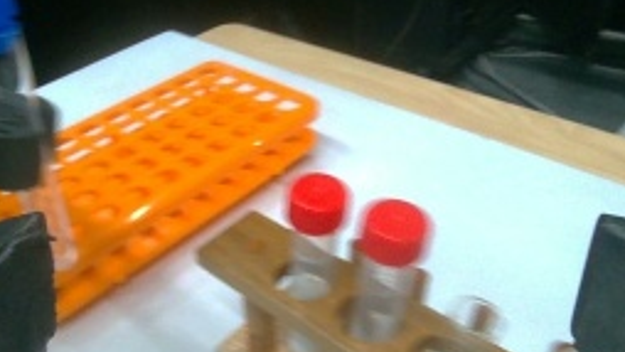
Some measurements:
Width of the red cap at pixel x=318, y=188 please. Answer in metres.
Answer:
0.018 m
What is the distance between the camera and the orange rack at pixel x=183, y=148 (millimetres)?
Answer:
357 mm
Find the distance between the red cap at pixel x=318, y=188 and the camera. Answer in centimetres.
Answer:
17.5 cm
